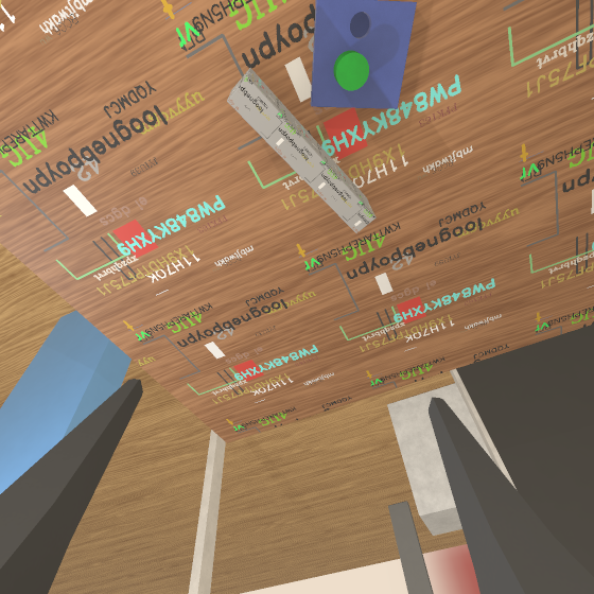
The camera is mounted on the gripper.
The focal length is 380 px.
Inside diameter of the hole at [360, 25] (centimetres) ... 2 cm
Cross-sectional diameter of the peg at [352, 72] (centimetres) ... 3 cm
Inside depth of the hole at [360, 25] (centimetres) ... 1 cm
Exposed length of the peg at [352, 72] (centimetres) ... 2 cm
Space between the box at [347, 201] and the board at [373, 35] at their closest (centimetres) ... 2 cm
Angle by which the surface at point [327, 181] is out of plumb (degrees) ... 90°
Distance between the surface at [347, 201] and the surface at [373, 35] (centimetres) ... 16 cm
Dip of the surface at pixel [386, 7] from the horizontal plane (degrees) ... 0°
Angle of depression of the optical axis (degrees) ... 52°
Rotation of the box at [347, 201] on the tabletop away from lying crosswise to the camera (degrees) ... 46°
